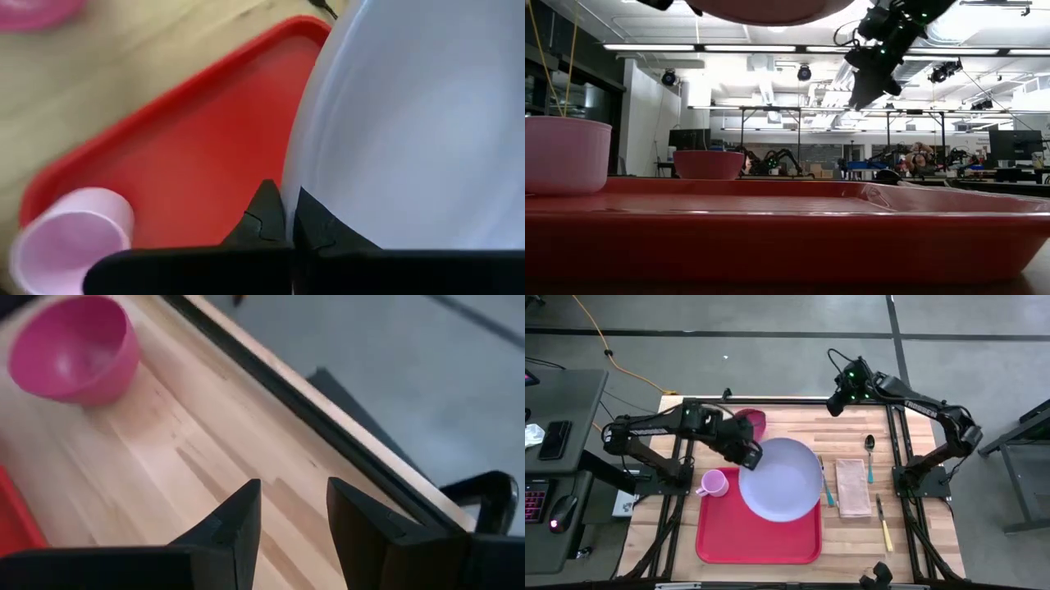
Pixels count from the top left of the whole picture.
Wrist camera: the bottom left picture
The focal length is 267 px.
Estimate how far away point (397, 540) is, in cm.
5.8
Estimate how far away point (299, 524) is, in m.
0.294
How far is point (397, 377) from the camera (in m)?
1.357
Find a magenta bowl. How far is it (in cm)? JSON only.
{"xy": [74, 348], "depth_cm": 37.8}
